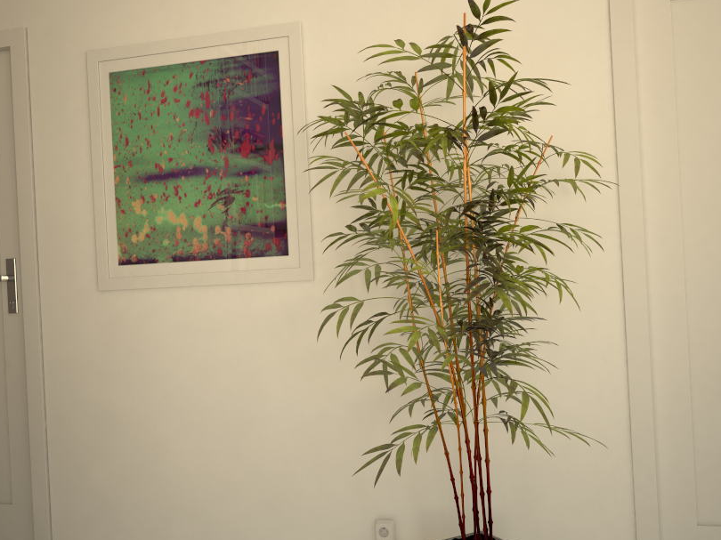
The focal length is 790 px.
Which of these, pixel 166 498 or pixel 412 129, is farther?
pixel 166 498

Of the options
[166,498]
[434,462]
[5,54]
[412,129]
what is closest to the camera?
[412,129]

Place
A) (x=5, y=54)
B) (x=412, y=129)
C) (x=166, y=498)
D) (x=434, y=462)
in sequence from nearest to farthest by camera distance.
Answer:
(x=412, y=129), (x=434, y=462), (x=166, y=498), (x=5, y=54)

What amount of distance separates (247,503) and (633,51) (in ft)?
6.37

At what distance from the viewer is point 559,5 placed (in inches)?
97.6

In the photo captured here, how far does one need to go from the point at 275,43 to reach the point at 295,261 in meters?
0.75

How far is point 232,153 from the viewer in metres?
2.73

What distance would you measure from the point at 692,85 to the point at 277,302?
1483 mm

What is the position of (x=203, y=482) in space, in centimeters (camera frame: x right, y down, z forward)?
(-56, 75, 277)

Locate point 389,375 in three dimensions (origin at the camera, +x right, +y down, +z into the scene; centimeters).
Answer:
(10, 35, 261)

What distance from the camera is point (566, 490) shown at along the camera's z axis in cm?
248

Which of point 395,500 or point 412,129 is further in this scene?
point 395,500

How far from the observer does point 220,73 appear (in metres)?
2.74

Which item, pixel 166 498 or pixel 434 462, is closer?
pixel 434 462

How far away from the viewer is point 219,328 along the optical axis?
109 inches

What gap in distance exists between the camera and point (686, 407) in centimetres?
242

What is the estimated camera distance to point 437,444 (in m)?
2.57

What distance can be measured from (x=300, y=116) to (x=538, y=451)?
1.34 meters

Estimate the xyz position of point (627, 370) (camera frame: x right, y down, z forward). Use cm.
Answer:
(82, 31, 243)

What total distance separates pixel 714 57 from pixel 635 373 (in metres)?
0.98

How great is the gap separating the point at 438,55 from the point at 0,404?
83.6 inches

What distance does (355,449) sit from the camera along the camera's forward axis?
2639 mm

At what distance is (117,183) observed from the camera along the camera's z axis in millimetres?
2835
